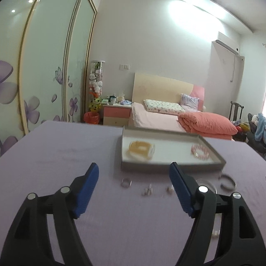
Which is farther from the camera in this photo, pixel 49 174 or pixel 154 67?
pixel 154 67

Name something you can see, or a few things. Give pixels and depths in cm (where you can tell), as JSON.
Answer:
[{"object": "silver bangle", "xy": [227, 181]}, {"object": "grey tray", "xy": [158, 167], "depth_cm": 29.1}, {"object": "yellow watch", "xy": [140, 150], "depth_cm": 34.1}, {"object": "pink bead bracelet", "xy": [199, 151]}, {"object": "small ring", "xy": [125, 182]}]

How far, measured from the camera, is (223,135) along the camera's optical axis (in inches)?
49.15

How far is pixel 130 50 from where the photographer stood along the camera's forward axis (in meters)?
1.90

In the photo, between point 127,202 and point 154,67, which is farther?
point 154,67

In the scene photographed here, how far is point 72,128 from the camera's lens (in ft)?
1.54

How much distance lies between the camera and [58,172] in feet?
0.82

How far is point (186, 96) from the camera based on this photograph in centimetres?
215.0

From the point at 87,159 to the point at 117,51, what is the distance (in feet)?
7.18

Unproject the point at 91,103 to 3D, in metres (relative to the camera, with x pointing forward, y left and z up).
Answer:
(2.085, 0.739, 0.526)

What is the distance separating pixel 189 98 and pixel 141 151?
219.7 centimetres

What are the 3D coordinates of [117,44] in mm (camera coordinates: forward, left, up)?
(1829, 287, 1577)

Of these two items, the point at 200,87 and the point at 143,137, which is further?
the point at 200,87

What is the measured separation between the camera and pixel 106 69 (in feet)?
6.62

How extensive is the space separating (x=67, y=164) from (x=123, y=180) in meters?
0.15

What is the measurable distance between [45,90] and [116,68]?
1429 mm

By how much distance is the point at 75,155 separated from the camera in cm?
31.9

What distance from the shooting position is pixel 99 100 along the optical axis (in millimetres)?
2057
